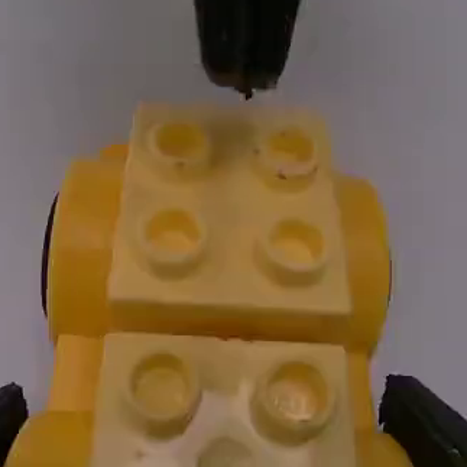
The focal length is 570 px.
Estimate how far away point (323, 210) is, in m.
0.082
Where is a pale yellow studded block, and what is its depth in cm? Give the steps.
Position in the image: (229, 234)
Edge pixels: (119, 215), (340, 226)
Size in the image = √((340 - 119)² + (226 - 215)²) = 221 px
Real size ≈ 3.1 cm
Distance from the camera = focal length × real size / size in the image = 570 × 3.1 / 221 = 8.0 cm
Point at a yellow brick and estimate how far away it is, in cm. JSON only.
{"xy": [223, 437], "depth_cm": 6.6}
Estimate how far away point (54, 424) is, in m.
0.075
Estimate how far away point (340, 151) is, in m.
0.147
